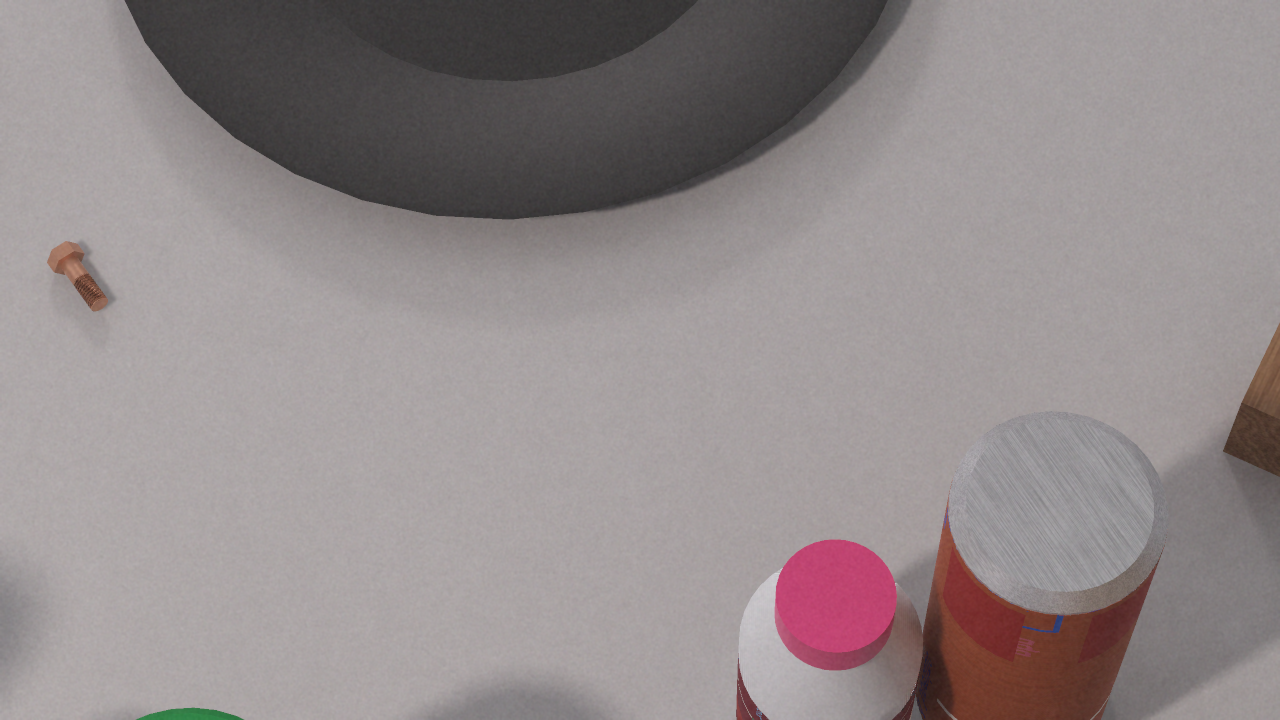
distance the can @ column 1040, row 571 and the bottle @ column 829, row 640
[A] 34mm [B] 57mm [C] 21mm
[B] 57mm
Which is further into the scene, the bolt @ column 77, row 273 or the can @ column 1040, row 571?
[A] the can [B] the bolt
[B] the bolt
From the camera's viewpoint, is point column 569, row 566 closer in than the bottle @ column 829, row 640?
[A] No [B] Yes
[A] No
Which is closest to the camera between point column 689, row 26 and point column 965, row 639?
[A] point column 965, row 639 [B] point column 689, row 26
[A] point column 965, row 639
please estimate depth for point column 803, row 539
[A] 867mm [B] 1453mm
[A] 867mm
